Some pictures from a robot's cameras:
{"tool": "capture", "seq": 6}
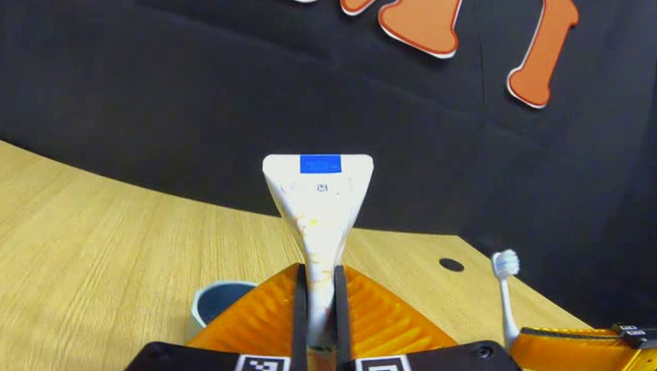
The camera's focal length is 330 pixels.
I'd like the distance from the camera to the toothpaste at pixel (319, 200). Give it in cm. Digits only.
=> 14.4
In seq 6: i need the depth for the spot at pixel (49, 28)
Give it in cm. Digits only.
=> 34.0
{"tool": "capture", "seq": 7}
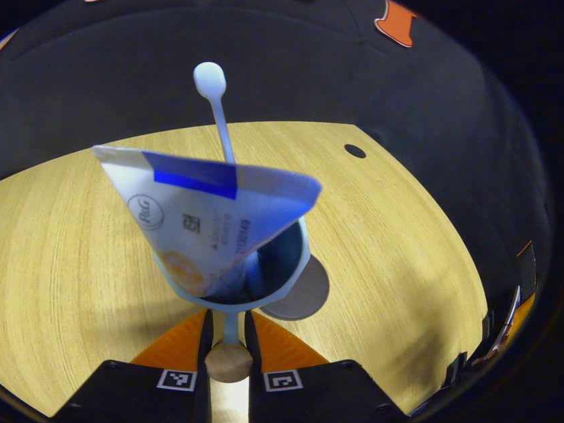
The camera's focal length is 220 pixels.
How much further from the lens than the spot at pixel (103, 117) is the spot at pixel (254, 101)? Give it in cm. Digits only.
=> 11.9
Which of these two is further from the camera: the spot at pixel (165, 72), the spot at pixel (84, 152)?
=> spot at pixel (84, 152)
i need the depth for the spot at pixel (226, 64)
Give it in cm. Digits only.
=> 26.5
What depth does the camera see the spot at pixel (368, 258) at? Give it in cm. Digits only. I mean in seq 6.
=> 61.4
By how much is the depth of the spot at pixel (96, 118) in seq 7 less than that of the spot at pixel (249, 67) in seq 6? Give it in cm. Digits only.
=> 24.0
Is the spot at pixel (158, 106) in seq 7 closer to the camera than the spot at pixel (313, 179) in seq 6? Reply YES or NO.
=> NO
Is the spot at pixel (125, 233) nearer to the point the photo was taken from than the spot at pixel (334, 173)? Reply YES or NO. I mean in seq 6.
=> NO
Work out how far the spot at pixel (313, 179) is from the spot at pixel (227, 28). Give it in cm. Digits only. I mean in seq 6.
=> 41.8
